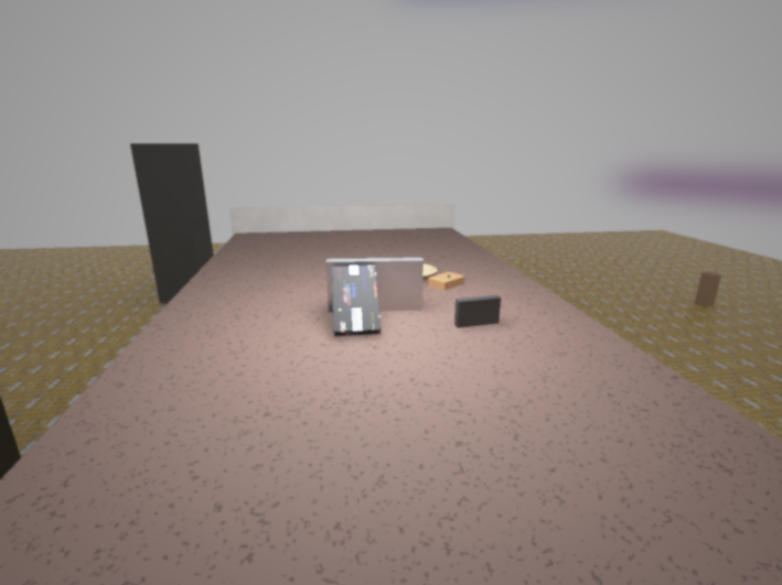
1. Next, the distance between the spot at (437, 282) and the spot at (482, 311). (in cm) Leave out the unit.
25.9
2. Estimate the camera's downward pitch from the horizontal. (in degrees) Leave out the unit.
19
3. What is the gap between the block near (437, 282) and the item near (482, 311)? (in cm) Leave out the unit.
22.0
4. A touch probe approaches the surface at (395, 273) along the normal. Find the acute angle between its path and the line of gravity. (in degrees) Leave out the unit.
90
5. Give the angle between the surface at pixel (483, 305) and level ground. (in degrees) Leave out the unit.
89
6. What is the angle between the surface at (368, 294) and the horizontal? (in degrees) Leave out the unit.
39
